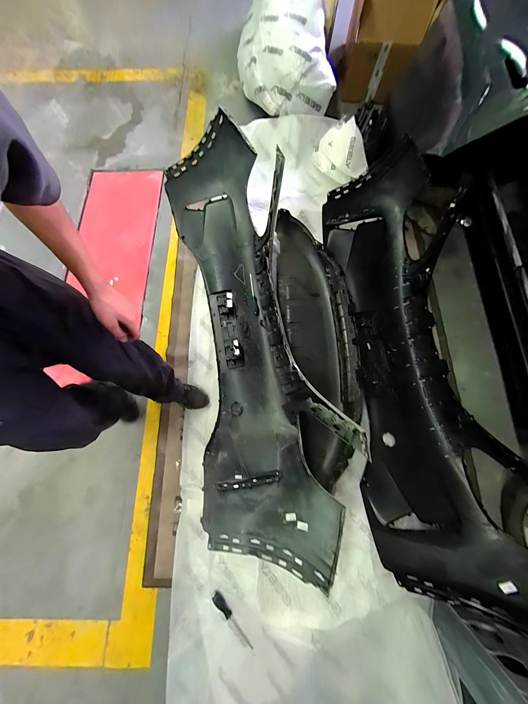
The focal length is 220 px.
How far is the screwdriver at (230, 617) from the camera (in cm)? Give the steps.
Edge pixels: (215, 590), (250, 648)
Actual size across the view ≈ 29.1 cm
Size in the image = sqrt((250 - 215)^2 + (648 - 590)^2) = 68 px
Distance = focal length * actual size / size in the image = 220 * 29.1 / 68 = 94.1 cm
